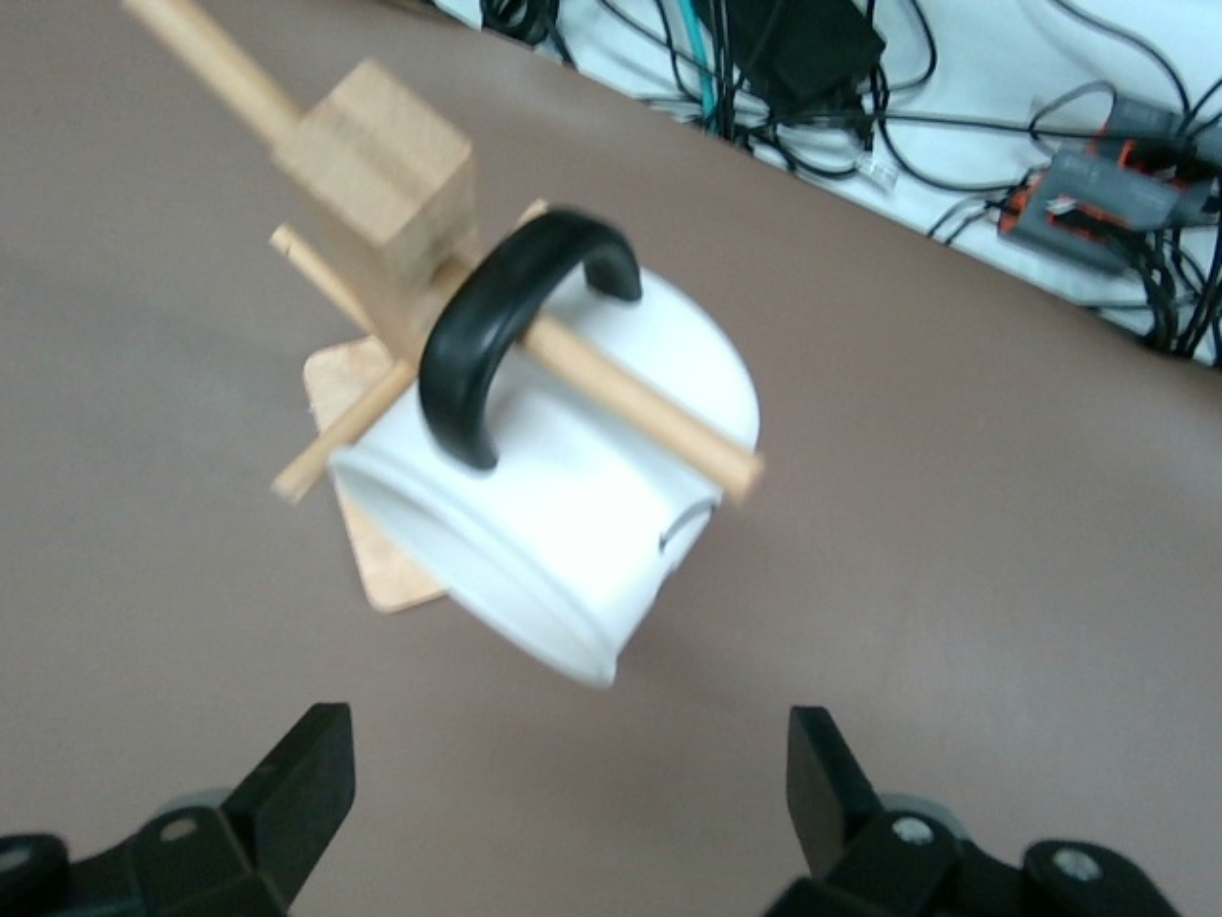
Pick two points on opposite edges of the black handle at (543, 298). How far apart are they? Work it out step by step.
Real size: about 5.5 cm
Edge pixels: (429, 431), (607, 226)
Size in the image = sqrt((607 - 429)^2 + (431 - 226)^2) = 271 px
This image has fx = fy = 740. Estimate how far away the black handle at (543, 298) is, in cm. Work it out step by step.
Depth = focal length * real size / size in the image = 740 * 5.5 / 271 = 15.0 cm
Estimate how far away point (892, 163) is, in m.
0.536
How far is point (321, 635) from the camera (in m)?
0.437
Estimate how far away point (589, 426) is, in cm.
17.4
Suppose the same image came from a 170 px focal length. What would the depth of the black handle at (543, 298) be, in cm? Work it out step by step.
Depth = focal length * real size / size in the image = 170 * 5.5 / 271 = 3.5 cm
